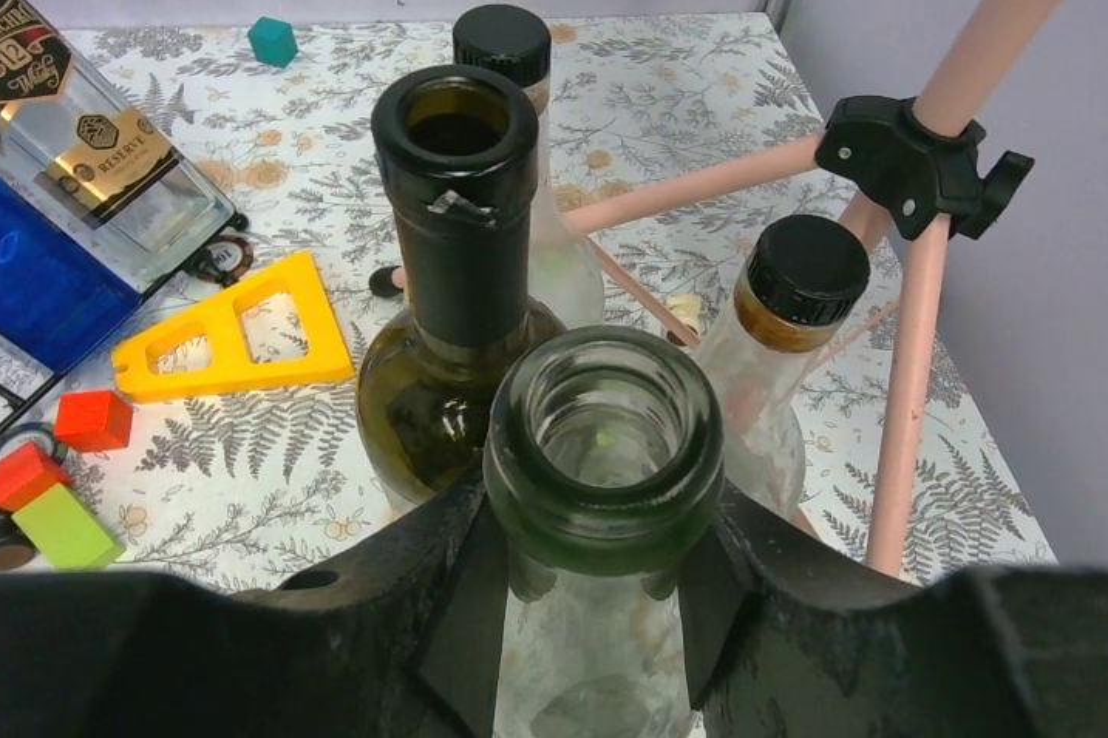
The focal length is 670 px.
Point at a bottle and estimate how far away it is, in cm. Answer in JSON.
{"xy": [601, 467], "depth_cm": 11.6}
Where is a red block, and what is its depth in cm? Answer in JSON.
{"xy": [91, 425], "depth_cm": 35.5}
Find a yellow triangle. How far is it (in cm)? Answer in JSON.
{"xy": [232, 374], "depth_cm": 38.9}
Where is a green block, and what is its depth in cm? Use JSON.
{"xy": [56, 521], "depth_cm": 33.9}
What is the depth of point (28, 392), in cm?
38.6
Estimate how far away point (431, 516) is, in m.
0.10
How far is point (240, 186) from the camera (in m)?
0.48
